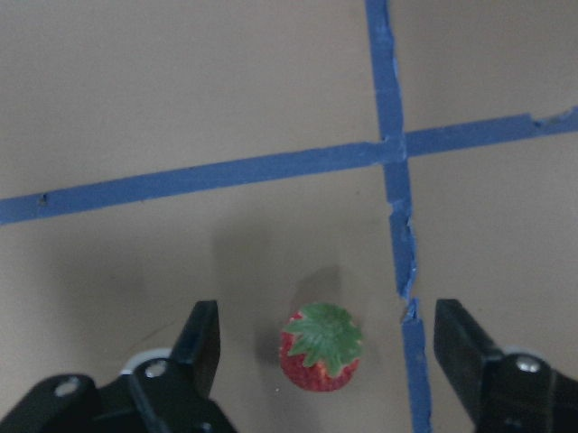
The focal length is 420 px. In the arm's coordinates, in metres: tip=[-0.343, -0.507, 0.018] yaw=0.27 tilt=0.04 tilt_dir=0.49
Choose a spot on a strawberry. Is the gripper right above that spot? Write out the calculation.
Strawberry: pixel (320, 352)
Spot straight below the gripper: (326, 317)
Gap right in the picture ≈ -0.003 m
Gap up in the picture ≈ -0.008 m
Picture right, in the arm's axes = (cos(yaw), sin(yaw)) = (cos(0.27), sin(0.27)) = (0.964, 0.267)
Picture up, in the arm's axes = (-sin(yaw), cos(yaw)) = (-0.267, 0.964)
Move = gap right * picture right + gap up * picture up = -0.003 * (0.964, 0.267) + (-0.008) * (-0.267, 0.964) = (-0.001, -0.009) m
New position = tip + move = (-0.343, -0.507) + (-0.001, -0.009) = (-0.344, -0.516) m
Distance to move = sqrt((-0.001)^2 + (-0.009)^2) = 0.009 m
Lined up (within 0.02 m)? 0.009 < 0.02, so yes
